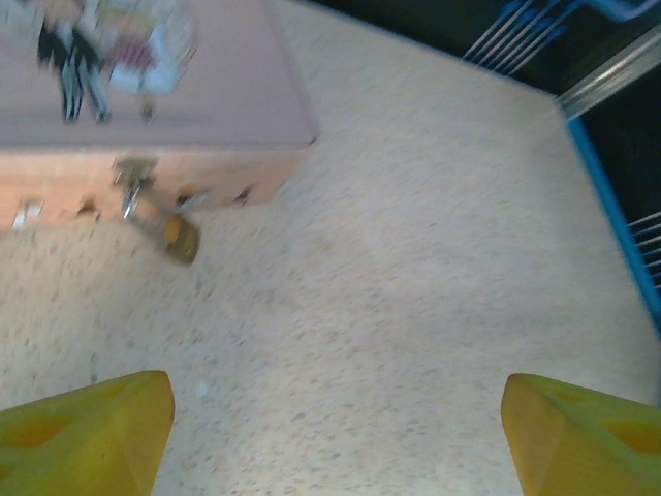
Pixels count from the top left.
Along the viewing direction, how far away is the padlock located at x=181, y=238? The depth is 27.3 centimeters.
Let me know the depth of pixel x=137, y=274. Roughly 27.2 centimeters.
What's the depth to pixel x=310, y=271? About 33.9 centimeters from the camera.
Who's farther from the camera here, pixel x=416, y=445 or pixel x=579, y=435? pixel x=416, y=445
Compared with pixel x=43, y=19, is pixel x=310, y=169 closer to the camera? No
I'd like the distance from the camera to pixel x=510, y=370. Pixel x=510, y=370 sits about 40.7 centimeters away.
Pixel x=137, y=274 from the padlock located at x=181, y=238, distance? Roughly 3.8 centimeters in a straight line.
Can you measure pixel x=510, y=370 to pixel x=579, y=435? Roughly 38.2 centimeters in a straight line.
